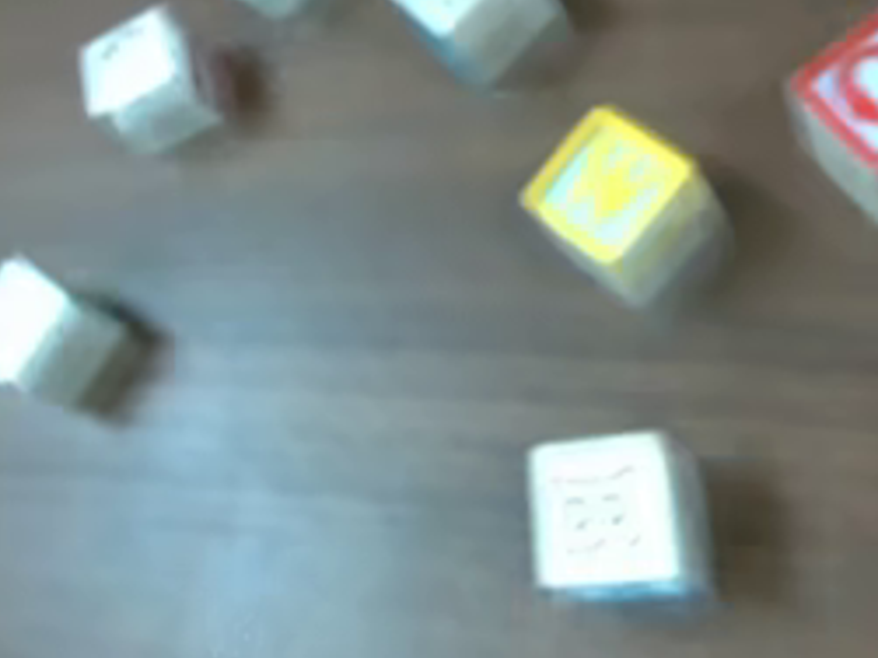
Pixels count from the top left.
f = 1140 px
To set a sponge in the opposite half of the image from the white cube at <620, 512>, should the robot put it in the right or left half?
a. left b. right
a.
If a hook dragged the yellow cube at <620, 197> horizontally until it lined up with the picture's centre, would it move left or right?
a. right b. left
b.
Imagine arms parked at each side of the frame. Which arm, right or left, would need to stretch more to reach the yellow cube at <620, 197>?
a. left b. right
a.
